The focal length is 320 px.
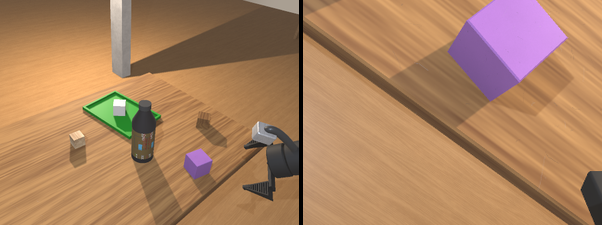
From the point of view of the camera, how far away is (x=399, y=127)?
0.816m

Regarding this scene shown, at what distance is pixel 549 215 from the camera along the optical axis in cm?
87.3

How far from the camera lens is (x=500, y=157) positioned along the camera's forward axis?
22.4 centimetres

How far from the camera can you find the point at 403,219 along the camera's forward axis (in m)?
0.771

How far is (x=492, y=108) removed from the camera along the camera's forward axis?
9.08 inches

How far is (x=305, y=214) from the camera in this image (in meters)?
0.717

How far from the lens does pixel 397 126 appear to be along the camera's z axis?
0.816 m

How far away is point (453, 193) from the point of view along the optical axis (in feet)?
2.681
